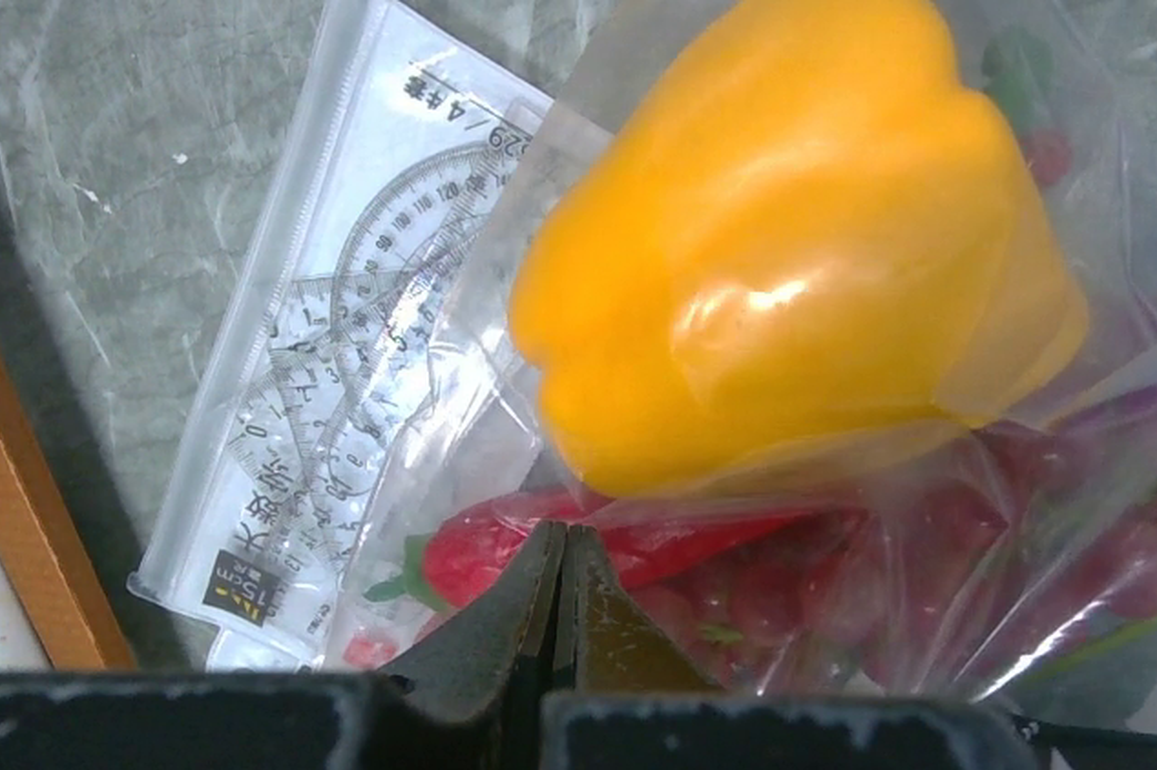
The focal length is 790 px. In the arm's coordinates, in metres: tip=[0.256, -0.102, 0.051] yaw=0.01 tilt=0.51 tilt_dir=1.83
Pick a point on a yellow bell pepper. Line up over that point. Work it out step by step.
Yellow bell pepper: pixel (800, 301)
Going straight down, the gripper lands at: (604, 442)
Offset right in the image ≈ 0.036 m
Offset up in the image ≈ 0.052 m
Image right, in the arm's axes = (cos(yaw), sin(yaw)) = (cos(0.01), sin(0.01)) = (1.000, 0.010)
Image up, in the arm's axes = (-sin(yaw), cos(yaw)) = (-0.010, 1.000)
Move = offset right · image right + offset up · image up = 0.036 · (1.000, 0.010) + 0.052 · (-0.010, 1.000) = (0.035, 0.052) m
New position = tip + move = (0.256, -0.102) + (0.035, 0.052) = (0.291, -0.050) m
Length of the move = √(0.035² + 0.052²) = 0.063 m
Lined up before the move (within 0.02 m)? 0.063 ≥ 0.02, so no
